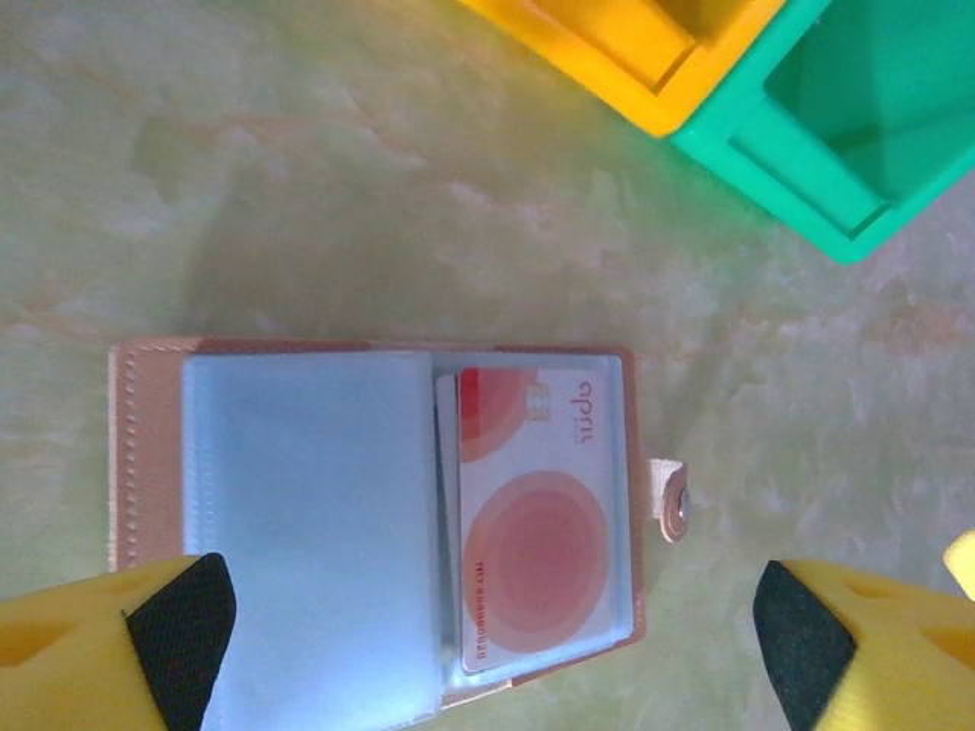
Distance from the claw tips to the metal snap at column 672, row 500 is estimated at 3.9 in.
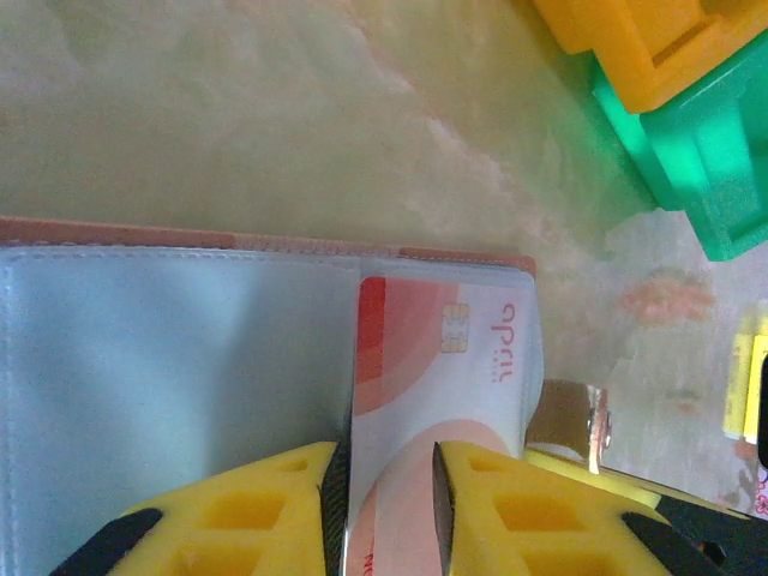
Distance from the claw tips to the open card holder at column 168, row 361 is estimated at 1.8 in.
